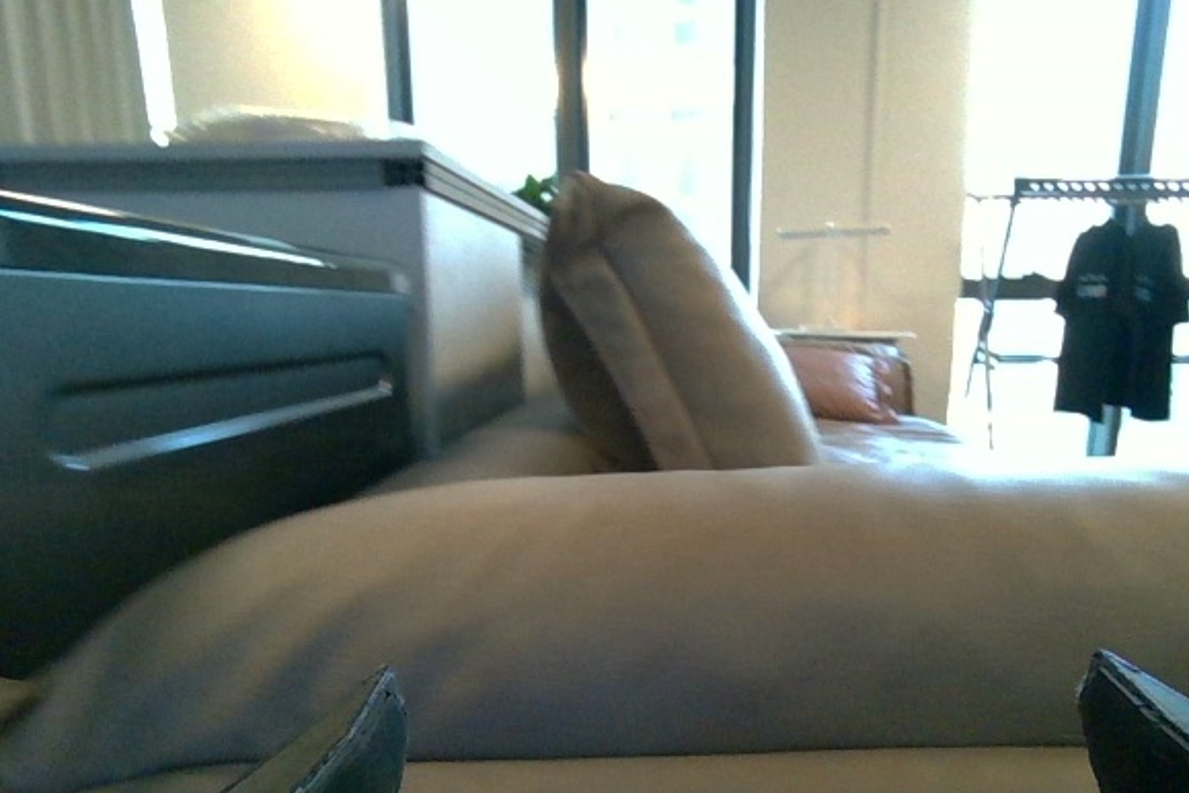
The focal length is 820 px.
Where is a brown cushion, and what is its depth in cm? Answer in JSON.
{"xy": [678, 379], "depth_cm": 59.2}
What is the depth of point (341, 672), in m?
0.286
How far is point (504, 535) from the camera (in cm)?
32.0
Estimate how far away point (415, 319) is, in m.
0.766
